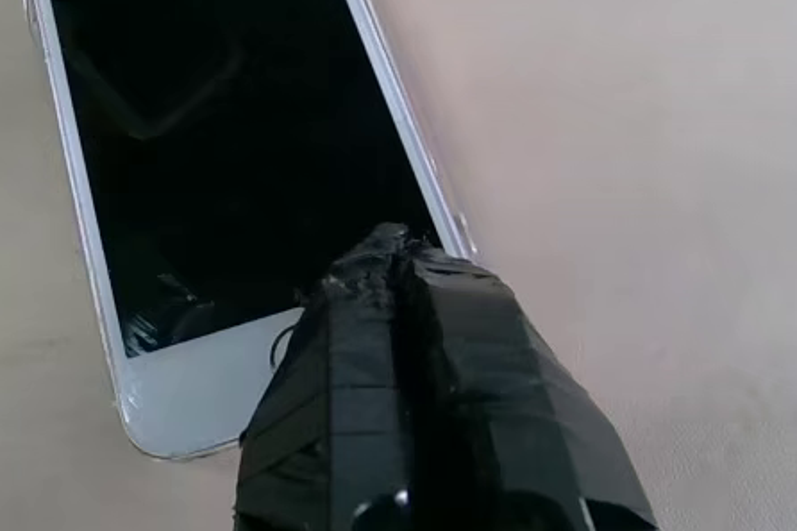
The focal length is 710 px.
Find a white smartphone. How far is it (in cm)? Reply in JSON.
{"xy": [240, 131], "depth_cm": 11.3}
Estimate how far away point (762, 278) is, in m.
0.109
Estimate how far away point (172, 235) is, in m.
0.109
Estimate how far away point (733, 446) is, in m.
0.103
